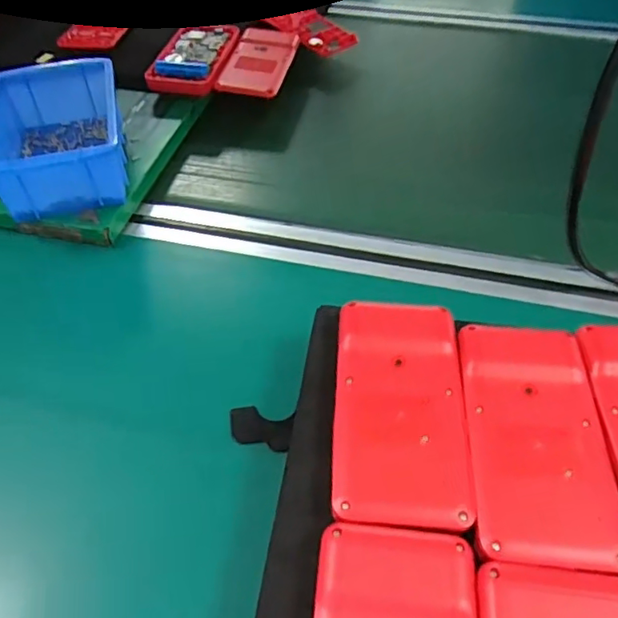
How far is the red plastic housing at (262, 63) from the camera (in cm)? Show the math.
Endpoints: (215, 89), (298, 36)
Real size ≈ 9.7 cm
Size in pixels = √((298 - 215)² + (89 - 36)²) = 98 px
Focal length ≈ 550 px
Distance from the camera = focal length × real size / size in pixels = 550 × 9.7 / 98 = 54.4 cm
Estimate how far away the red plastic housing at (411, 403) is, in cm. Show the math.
Endpoints: (407, 305), (403, 526)
Real size ≈ 10.8 cm
Size in pixels = √((407 - 403)² + (526 - 305)²) = 221 px
Distance from the camera = focal length × real size / size in pixels = 550 × 10.8 / 221 = 26.9 cm
